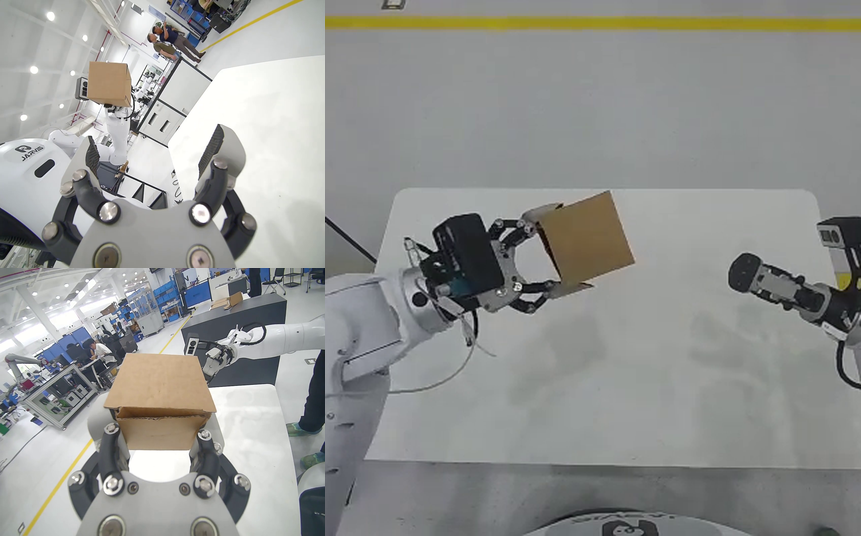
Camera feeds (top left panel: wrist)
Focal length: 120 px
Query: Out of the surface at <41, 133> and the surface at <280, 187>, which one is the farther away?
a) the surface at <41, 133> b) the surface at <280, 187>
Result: a)
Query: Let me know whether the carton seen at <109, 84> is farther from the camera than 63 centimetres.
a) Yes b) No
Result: b)
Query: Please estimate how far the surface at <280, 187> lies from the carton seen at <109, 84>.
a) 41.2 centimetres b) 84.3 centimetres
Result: a)
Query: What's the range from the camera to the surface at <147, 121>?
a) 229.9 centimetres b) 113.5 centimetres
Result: b)
